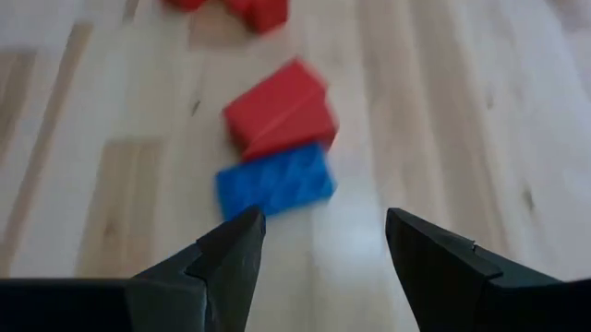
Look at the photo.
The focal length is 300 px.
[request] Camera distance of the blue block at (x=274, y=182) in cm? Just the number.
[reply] 17.0
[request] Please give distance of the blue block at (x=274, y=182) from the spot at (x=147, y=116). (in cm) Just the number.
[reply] 10.5
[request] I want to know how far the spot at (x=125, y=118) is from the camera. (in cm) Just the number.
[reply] 20.2
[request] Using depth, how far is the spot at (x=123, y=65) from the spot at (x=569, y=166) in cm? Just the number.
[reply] 32.4
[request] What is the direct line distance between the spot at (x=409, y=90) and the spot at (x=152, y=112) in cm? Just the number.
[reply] 18.4
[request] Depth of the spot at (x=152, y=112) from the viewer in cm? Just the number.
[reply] 20.5
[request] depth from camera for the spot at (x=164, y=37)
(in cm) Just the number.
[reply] 22.9
